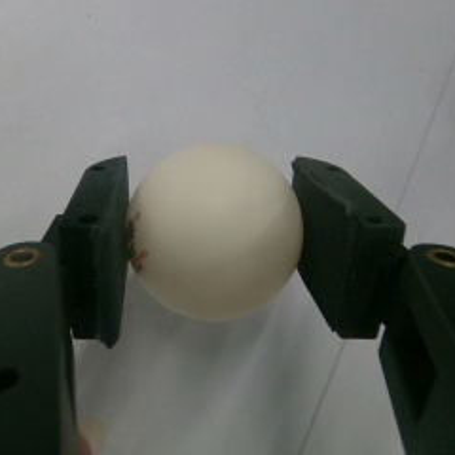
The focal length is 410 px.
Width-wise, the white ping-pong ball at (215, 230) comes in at 0.038 metres.
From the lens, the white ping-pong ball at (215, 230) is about 0.079 metres away.
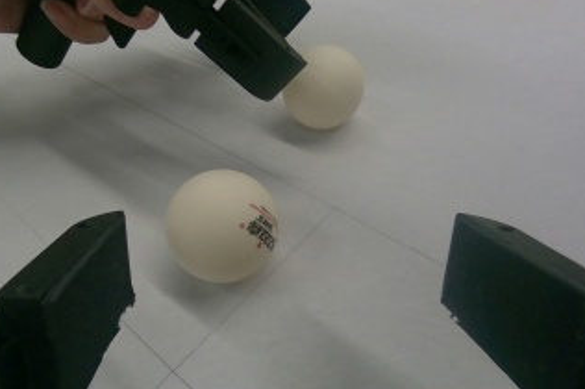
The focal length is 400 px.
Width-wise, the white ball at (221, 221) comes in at 0.037 metres.
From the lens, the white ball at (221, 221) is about 0.127 metres away.
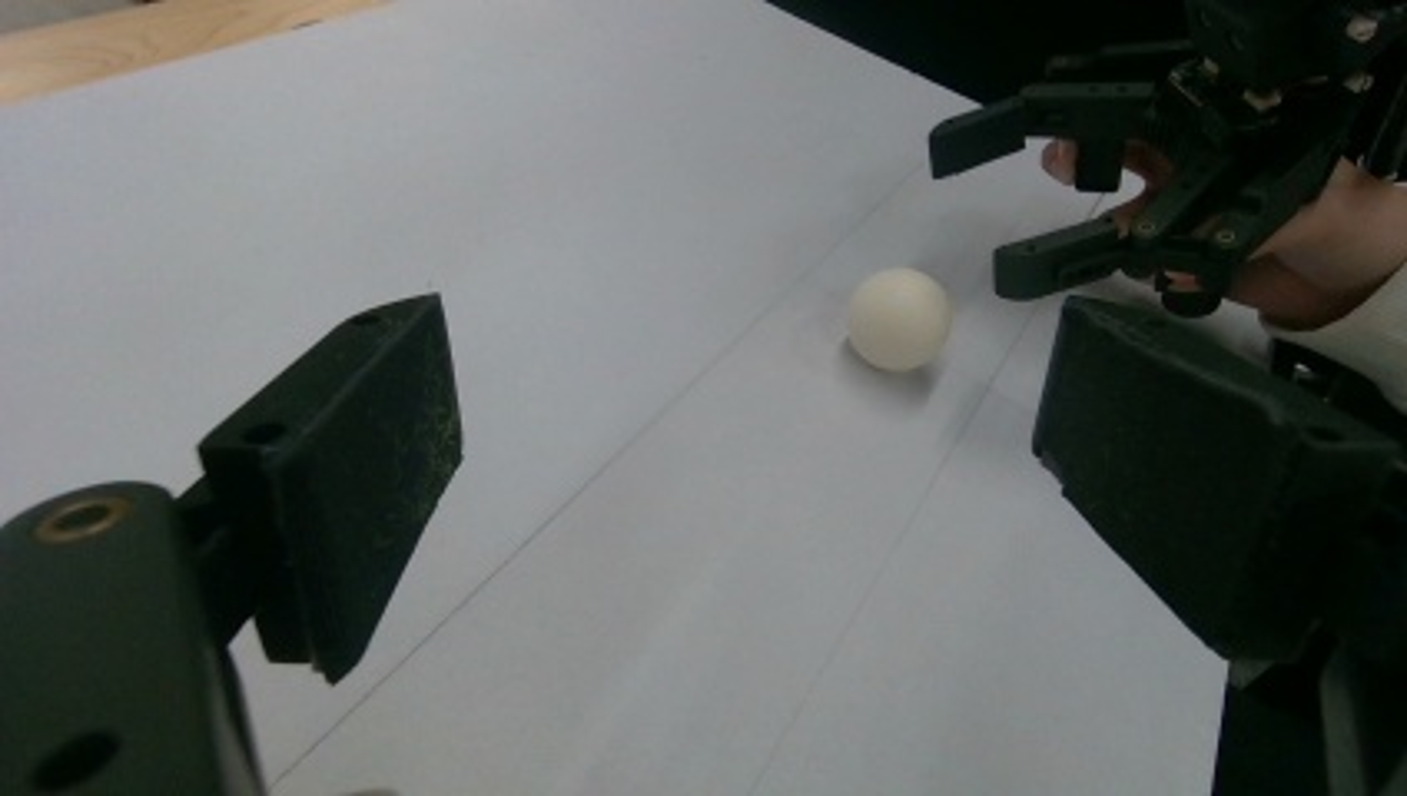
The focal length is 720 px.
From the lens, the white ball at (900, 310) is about 0.268 metres away.
